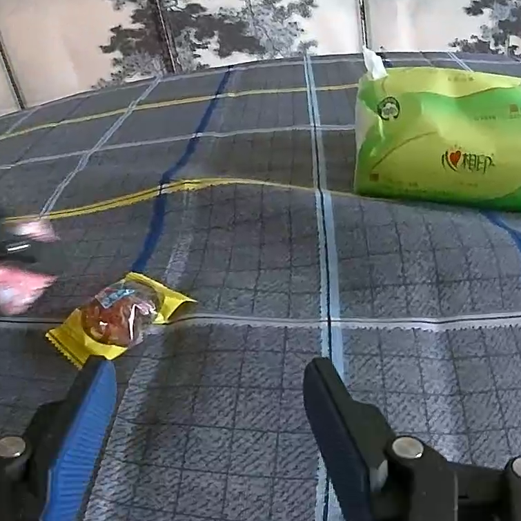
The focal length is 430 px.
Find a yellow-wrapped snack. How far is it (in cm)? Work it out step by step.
Location: (113, 321)
Opposite edges: (100, 291), (137, 343)
Apparent span = √((137 - 100)² + (343 - 291)²) = 64 px
Real span ≈ 2.9 cm
Distance from the camera = focal length × real span / apparent span = 430 × 2.9 / 64 = 19.5 cm
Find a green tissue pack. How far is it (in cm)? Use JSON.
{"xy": [458, 136], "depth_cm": 20.0}
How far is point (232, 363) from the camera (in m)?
0.17
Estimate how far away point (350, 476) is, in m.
0.07
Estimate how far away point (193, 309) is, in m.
0.20
